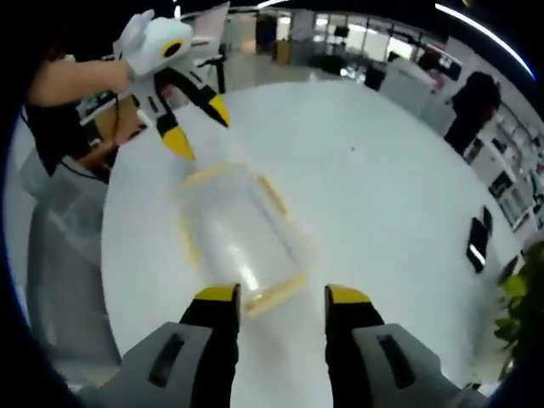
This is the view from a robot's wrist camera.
**Along the viewing direction, how far away is the spot at (247, 260)? Roughly is fine. Tell me briefly.**
Estimated at 9 inches.

**How far back from the spot at (376, 324) is the spot at (224, 227) along the optical axis? Roughly is fine. Tell me briefly.**
Just about 8 inches.

**At what distance from the camera does the spot at (262, 60) appear? Roughly is fine. Tell me briefly.**
I'd say 144 inches.

**What's the front-to-back distance from the spot at (293, 244) to the spot at (271, 90), relative to the camera? Roughly is fine. Tell me briefly.**
13 inches behind.

**Quick one: depth of the spot at (405, 114)? Roughly is fine. Tell me briefly.**
The depth is 23 inches.

